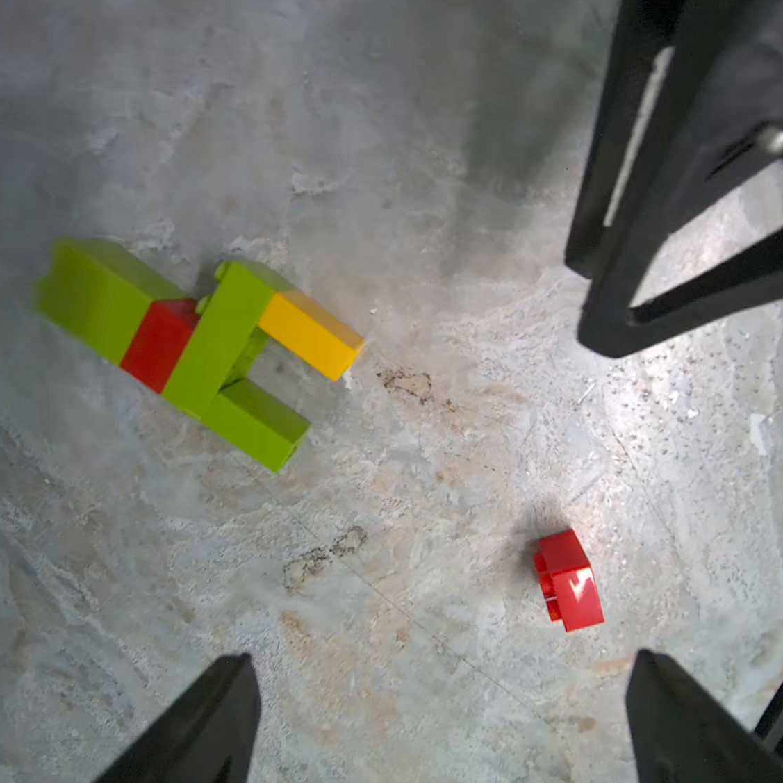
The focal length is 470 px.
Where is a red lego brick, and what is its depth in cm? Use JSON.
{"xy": [171, 318], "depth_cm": 19.3}
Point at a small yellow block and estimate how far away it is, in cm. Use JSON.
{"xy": [297, 321], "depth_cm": 19.6}
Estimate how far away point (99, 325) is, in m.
0.194
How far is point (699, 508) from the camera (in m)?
0.244
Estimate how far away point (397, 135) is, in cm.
19.9
